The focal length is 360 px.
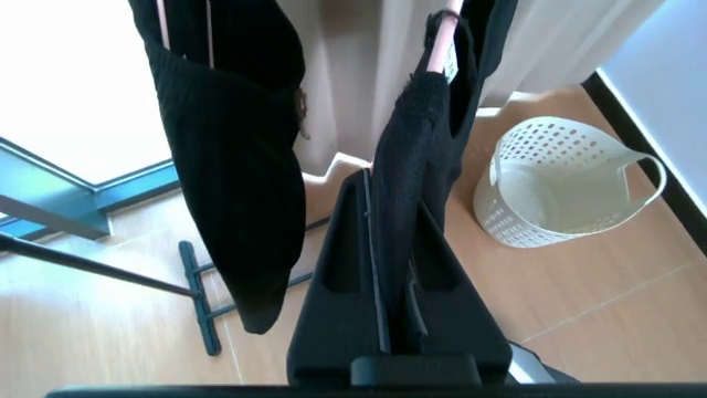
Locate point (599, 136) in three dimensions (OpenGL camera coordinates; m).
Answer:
(0.756, 0.186, -1.073)

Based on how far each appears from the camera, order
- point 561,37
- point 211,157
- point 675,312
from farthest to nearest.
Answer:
point 675,312 > point 561,37 > point 211,157

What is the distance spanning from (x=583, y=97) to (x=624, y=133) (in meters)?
0.219

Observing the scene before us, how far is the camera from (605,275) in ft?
4.128

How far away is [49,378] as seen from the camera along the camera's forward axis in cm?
118.1

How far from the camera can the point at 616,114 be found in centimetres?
144.9

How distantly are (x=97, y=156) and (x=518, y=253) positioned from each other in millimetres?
1488

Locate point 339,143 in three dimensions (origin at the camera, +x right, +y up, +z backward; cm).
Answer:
(-3.3, 19.4, -126.6)

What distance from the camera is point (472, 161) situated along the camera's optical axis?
1.425 metres

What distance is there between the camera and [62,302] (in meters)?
1.269

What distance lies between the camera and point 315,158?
1.219 meters

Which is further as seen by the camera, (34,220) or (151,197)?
(151,197)

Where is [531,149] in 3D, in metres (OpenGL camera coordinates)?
(0.630, 0.167, -1.229)

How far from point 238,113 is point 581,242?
4.631 feet

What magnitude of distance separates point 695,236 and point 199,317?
1.789 meters

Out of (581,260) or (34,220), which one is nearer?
(34,220)

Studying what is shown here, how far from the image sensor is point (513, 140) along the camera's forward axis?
3.848ft

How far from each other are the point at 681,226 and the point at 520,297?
68.7 centimetres

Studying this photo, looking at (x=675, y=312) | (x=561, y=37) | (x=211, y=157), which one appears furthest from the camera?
(x=675, y=312)

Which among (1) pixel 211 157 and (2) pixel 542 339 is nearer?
(1) pixel 211 157

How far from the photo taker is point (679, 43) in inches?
45.54

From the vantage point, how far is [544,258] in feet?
4.212

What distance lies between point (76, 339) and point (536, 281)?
1606mm
